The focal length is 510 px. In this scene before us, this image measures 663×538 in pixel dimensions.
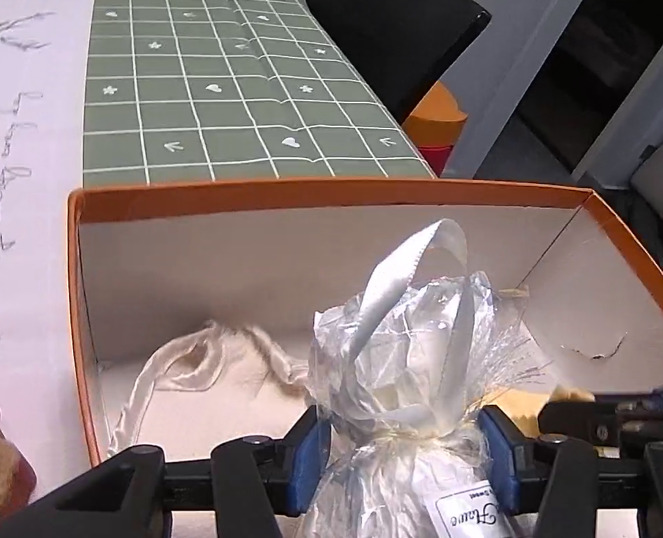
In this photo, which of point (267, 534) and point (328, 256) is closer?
point (267, 534)

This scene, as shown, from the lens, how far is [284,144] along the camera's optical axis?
16.67 inches

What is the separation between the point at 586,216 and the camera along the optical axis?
0.991ft

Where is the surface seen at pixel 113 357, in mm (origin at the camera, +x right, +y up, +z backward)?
(-111, -43, -239)

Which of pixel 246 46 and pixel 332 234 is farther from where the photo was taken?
pixel 246 46

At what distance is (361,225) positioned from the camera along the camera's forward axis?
9.42 inches

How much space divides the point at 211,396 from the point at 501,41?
1.31 meters

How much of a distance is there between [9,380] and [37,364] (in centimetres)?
1.9

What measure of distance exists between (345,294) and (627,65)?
2.72 meters

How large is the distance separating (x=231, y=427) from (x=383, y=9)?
1.919 ft

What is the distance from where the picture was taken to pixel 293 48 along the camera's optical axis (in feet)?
1.84

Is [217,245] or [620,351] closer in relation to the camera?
[217,245]

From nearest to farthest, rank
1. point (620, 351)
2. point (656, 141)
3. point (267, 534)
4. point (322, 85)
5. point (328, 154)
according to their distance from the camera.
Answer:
point (267, 534) < point (620, 351) < point (328, 154) < point (322, 85) < point (656, 141)

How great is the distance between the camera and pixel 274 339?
11.11 inches

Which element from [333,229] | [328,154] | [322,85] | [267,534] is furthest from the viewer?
[322,85]

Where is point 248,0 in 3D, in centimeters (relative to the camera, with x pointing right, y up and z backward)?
(-12.7, 37.5, -64.1)

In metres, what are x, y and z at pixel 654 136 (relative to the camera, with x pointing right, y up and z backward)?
(1.500, 0.659, -2.012)

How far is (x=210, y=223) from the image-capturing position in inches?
7.90

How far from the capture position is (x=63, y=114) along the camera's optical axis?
371mm

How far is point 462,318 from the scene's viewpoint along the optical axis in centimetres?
13.8

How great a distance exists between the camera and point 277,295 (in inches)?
9.97

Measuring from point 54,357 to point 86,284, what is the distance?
2.98 inches

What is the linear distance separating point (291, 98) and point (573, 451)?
44.8 centimetres
